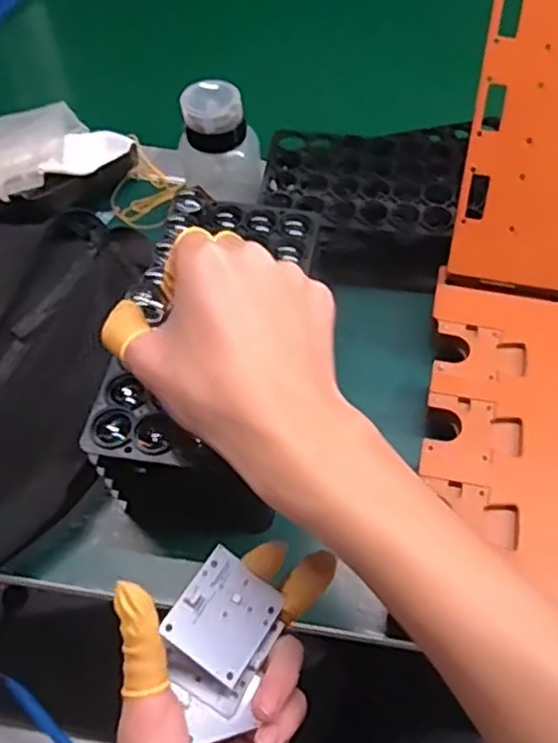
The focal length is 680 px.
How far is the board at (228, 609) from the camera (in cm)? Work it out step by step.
Edge pixels: (260, 578), (196, 667)
True size ≈ 5.2 cm
Apparent size = √((260 − 196)² + (667 − 578)²) = 110 px
Depth = focal length × true size / apparent size = 680 × 5.2 / 110 = 32.1 cm
